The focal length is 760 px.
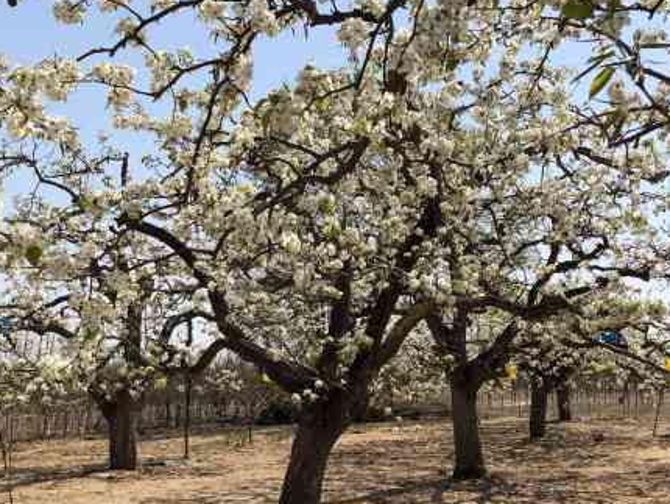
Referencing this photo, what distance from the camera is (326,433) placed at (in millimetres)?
7548

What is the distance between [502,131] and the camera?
8.13 meters

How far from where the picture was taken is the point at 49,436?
992 inches

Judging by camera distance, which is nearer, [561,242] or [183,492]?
[561,242]

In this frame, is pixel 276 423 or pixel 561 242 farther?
pixel 276 423

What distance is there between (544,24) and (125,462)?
41.4ft

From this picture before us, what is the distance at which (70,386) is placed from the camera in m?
9.54

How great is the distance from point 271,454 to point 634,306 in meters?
11.6

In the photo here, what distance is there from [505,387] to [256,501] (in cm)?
989

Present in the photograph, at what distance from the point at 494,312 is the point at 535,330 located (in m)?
0.82

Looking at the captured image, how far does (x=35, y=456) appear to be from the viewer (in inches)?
751

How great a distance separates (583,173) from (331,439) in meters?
4.31

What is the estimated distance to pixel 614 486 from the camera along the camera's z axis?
11.3 m

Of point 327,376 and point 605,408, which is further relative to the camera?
point 605,408

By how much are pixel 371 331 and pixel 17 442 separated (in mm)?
19370

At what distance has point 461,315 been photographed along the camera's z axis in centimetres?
1091

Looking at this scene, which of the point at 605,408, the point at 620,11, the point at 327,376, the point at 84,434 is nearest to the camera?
the point at 620,11

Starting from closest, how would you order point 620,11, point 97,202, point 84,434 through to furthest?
1. point 620,11
2. point 97,202
3. point 84,434

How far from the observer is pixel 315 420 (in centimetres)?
759

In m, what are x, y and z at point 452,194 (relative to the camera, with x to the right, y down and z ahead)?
(1.13, -0.55, 7.19)

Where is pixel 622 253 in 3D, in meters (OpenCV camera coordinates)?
(3.64, 0.02, 9.27)

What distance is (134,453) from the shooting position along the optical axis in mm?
15144

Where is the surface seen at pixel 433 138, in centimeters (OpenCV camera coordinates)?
(91, -105, 689)
